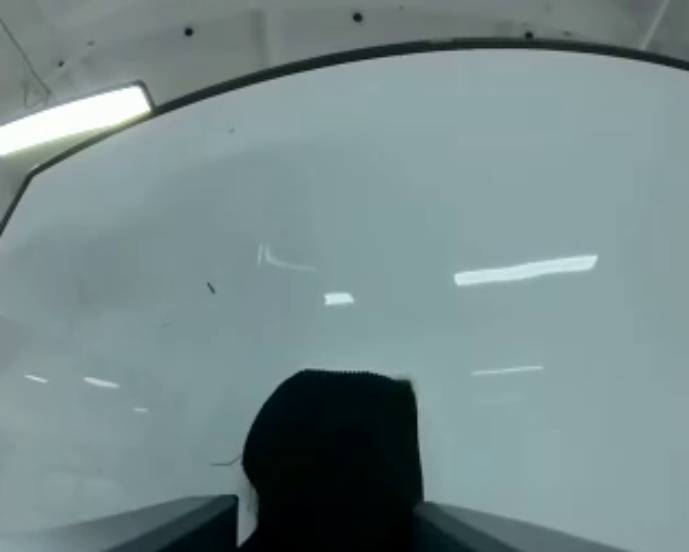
Input: Need depth of the surface at (151, 102) from the camera.
(A) 326.7 centimeters (B) 1514.5 centimeters (C) 703.4 centimeters (D) 151.7 centimeters
Output: D
Input: Need depth of the surface at (111, 80) from the camera.
(A) 211.6 centimeters (B) 56.6 centimeters (C) 109.4 centimeters (D) 409.2 centimeters
Output: A
Input: Need depth of the surface at (241, 283) from the camera.
(A) 13.7 centimeters (B) 19.8 centimeters
Output: B
Input: Need depth of the surface at (590, 292) from the camera.
(A) 15.6 centimeters (B) 10.5 centimeters
Output: A
Input: Need depth of the surface at (343, 109) from the camera.
(A) 13.1 centimeters (B) 56.7 centimeters (C) 27.2 centimeters
Output: C
Input: Need depth of the surface at (500, 274) from the camera.
(A) 17.0 centimeters (B) 1.8 centimeters (C) 3.8 centimeters (D) 8.1 centimeters
Output: A
Input: how far the surface at (111, 80) from the surface at (590, 292)
(A) 617.4 centimeters (B) 1216.7 centimeters (C) 2398.0 centimeters (D) 313.2 centimeters
Output: D
